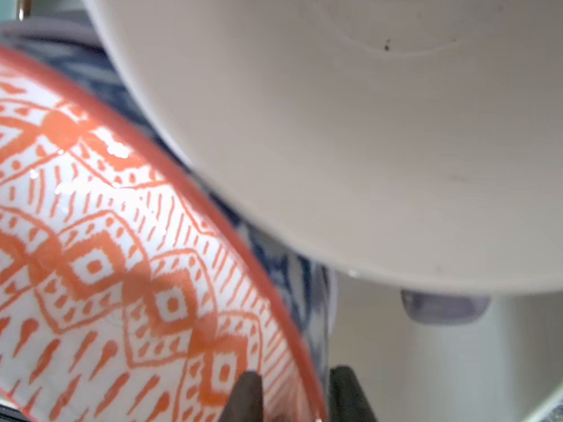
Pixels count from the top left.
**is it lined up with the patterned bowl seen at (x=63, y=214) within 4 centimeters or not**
Nope.

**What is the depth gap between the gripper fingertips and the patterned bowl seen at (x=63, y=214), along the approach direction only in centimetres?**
4.4 centimeters.

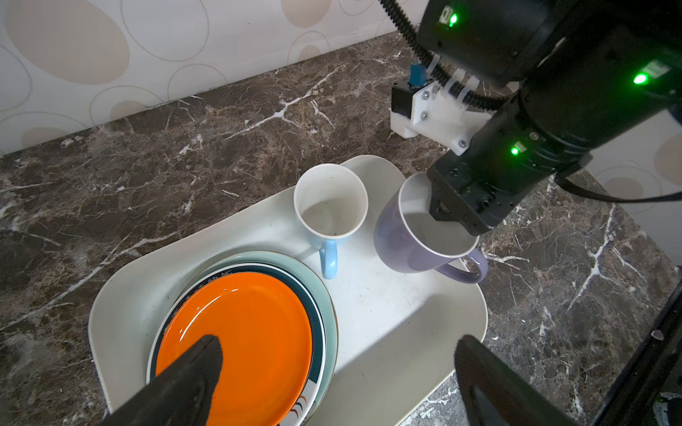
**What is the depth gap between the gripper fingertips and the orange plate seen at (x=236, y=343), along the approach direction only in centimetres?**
11.4 centimeters.

